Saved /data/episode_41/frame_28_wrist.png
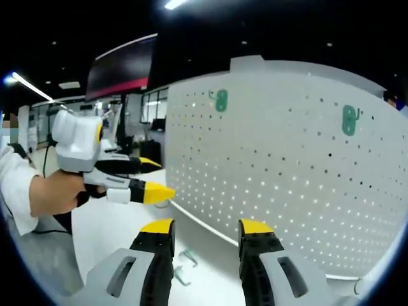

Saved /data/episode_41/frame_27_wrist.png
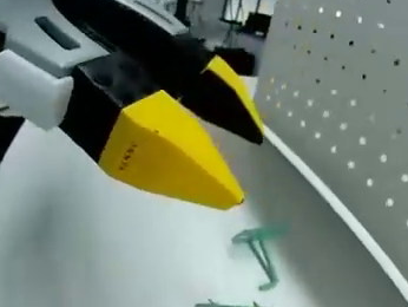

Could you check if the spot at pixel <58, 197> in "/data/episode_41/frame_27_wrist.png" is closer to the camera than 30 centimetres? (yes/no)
Yes
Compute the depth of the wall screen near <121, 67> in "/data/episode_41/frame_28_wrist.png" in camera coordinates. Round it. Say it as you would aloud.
Fifty-two centimetres
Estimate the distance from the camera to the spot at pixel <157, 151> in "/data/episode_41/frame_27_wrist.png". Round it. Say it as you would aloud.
Seven centimetres
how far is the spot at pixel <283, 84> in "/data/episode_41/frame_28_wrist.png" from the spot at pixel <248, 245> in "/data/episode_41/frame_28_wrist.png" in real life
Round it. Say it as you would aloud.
Twenty-two centimetres
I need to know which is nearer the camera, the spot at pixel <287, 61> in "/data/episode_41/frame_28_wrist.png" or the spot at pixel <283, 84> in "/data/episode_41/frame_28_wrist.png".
The spot at pixel <283, 84> in "/data/episode_41/frame_28_wrist.png"
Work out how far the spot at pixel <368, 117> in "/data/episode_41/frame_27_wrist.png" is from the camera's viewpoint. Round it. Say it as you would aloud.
Eighteen centimetres
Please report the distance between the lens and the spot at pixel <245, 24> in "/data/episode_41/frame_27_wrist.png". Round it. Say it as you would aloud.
Two hundred sixty-seven centimetres
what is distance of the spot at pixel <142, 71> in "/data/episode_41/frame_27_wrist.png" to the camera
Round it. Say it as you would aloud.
Eight centimetres
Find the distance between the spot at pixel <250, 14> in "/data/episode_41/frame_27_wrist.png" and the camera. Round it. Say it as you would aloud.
Two hundred sixty-two centimetres
